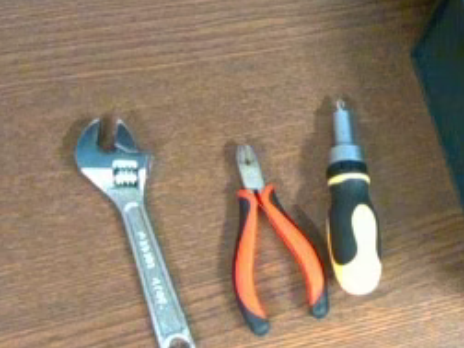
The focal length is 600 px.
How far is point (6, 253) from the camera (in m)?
0.336
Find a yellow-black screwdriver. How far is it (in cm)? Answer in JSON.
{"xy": [350, 201], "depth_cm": 34.0}
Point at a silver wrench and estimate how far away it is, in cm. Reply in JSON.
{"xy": [139, 234], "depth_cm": 34.1}
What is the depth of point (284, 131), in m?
0.376
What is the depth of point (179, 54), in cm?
38.2
